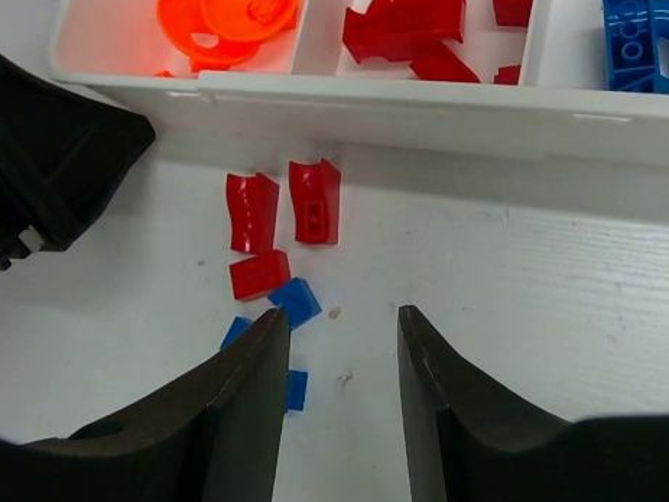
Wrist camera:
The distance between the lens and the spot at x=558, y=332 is 200 mm.
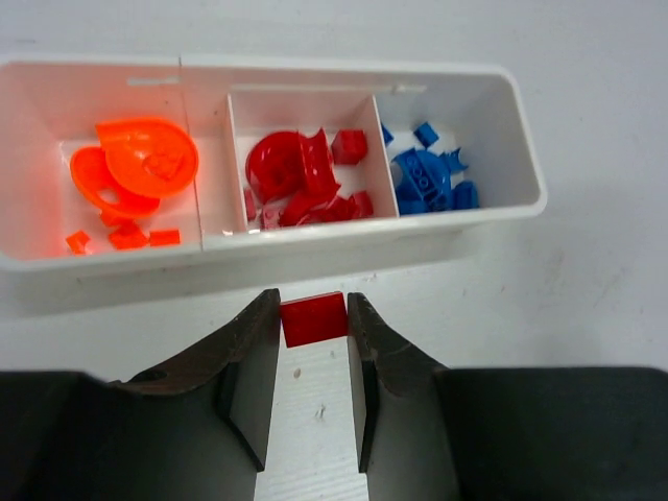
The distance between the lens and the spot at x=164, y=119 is 230 mm.
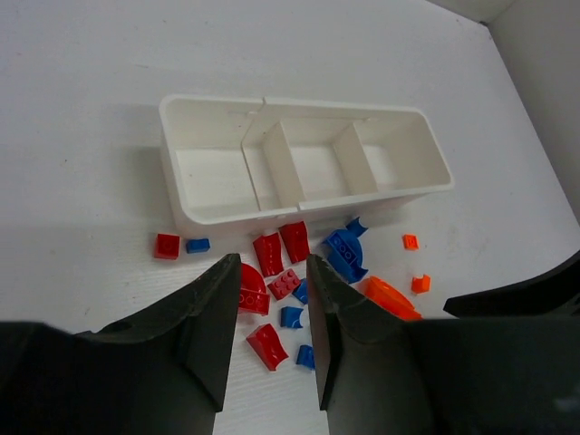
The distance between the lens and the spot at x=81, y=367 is 43 mm.
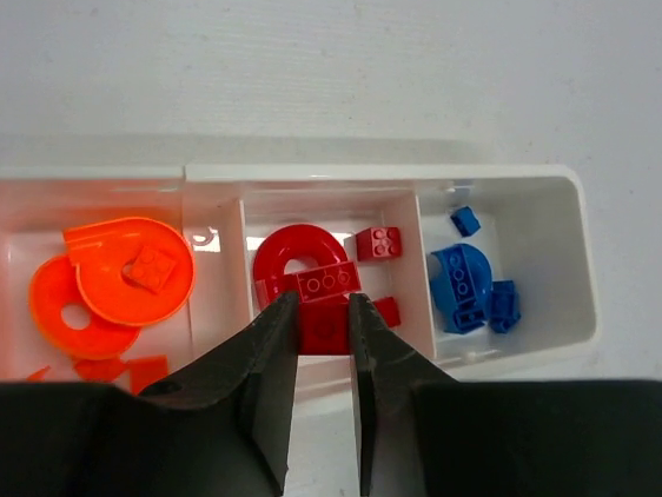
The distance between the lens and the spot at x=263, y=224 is 235 mm.
